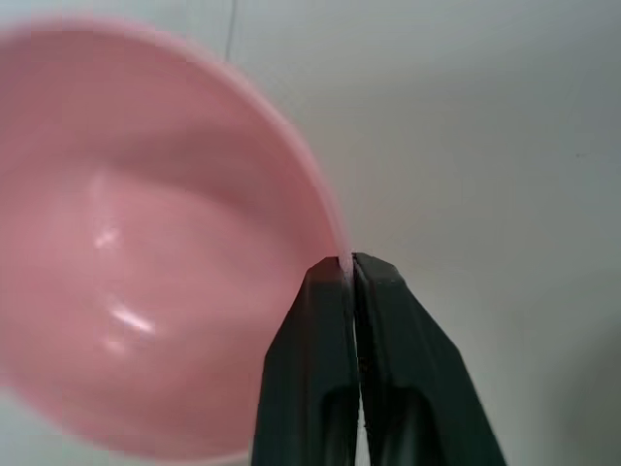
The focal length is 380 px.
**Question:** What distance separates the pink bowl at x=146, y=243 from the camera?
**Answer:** approximately 0.14m

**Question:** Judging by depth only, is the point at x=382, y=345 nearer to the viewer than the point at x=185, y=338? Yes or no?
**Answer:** yes

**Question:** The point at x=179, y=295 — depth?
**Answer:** approximately 0.14m

